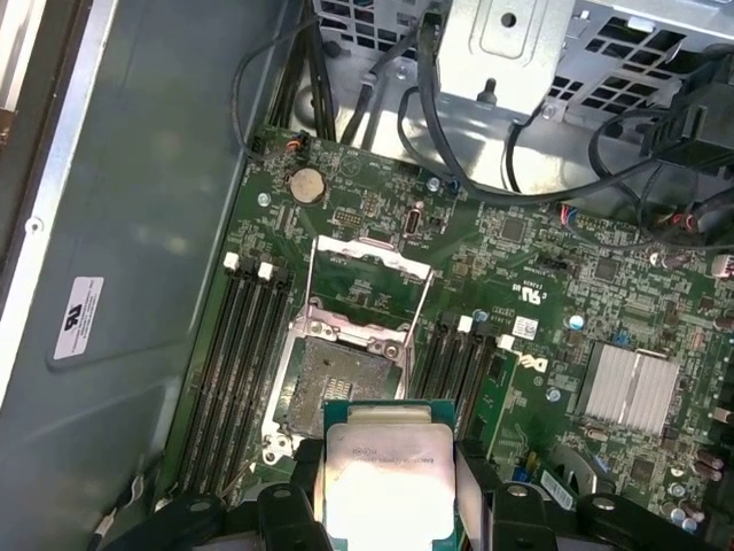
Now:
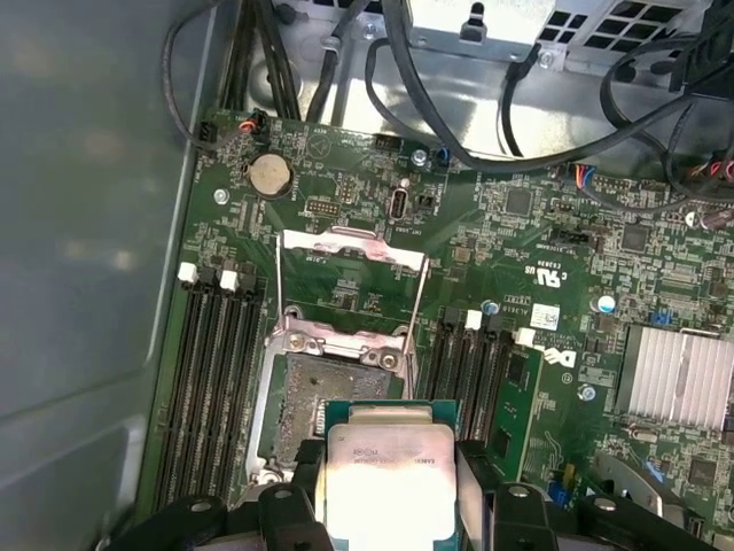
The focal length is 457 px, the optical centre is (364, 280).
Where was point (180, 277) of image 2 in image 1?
[225, 264]
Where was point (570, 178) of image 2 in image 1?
[557, 215]
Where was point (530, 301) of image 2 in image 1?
[514, 313]
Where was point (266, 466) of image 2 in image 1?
[279, 430]
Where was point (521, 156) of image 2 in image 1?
[519, 191]
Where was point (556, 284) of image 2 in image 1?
[537, 301]
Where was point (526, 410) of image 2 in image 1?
[500, 402]
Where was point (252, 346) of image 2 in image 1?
[277, 327]
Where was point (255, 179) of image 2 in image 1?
[294, 188]
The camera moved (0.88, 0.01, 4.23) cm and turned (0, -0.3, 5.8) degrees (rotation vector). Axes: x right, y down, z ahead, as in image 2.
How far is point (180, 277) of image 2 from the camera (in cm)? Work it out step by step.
Same point in image 1: (225, 264)
Lens distortion: small
Corrected for the turn = (225, 264) rotated by (0, 0.3, -5.8) degrees = (227, 278)
Shift in x = 227 - 180 = 47 px
Pixels from centre = 227 - 364 = -137 px
Depth = (focal length · move right - pixels from centre · move ahead) / shift = (457 · 0.88 - (-137) · 4.23) / 47 = (402.16 - (-579.51)) / 47 = 981.67 / 47 = 20.9 cm
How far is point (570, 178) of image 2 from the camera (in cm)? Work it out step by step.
Same point in image 1: (557, 215)
Lens distortion: small
Corrected for the turn = (557, 215) rotated by (0, 0.3, -5.8) degrees = (552, 196)
Shift in x = 552 - 570 = -18 px
Pixels from centre = 552 - 364 = 188 px
Depth = (focal length · move right - pixels from centre · move ahead) / shift = (457 · 0.88 - 188 · 4.23) / (-18) = (402.16 - 795.24) / (-18) = -393.08 / (-18) = 21.8 cm
